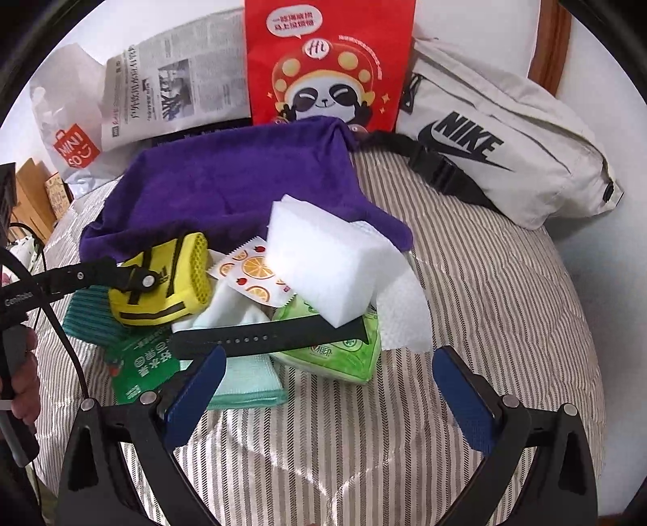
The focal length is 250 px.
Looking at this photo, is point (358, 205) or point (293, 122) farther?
point (293, 122)

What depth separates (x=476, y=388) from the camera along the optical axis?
71mm

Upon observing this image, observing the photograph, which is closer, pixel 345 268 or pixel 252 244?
pixel 345 268

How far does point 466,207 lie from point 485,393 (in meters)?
0.28

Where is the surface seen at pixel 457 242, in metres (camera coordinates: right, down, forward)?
(0.142, -0.036, 0.246)

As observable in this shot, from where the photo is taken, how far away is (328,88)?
0.935ft

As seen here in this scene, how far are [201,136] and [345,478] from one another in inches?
17.54

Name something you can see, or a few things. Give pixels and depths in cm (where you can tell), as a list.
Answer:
- mint cloth (246, 384): 14.7 cm
- white Nike bag (501, 150): 22.6 cm
- black band (267, 336)
- green tissue pack (335, 356): 15.4 cm
- white sponge block (323, 259): 14.0 cm

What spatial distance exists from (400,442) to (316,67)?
430 mm

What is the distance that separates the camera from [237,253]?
18.8cm

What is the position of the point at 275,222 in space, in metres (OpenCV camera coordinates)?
(-0.036, -0.037, 0.168)

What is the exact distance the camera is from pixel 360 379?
0.483ft

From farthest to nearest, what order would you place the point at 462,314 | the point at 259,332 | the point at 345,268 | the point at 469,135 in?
1. the point at 469,135
2. the point at 462,314
3. the point at 259,332
4. the point at 345,268

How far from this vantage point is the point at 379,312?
0.15 meters

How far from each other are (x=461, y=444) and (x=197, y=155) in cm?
47.1

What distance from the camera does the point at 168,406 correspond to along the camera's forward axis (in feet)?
0.20

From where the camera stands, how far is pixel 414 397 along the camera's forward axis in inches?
6.23

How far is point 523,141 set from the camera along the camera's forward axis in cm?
20.3
